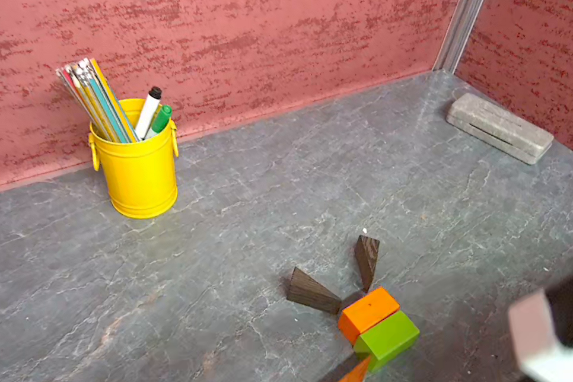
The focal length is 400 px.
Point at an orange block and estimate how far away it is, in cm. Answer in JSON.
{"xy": [368, 310], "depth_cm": 43.2}
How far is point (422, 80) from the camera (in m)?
0.83
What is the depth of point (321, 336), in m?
0.44
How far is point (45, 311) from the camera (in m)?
0.44
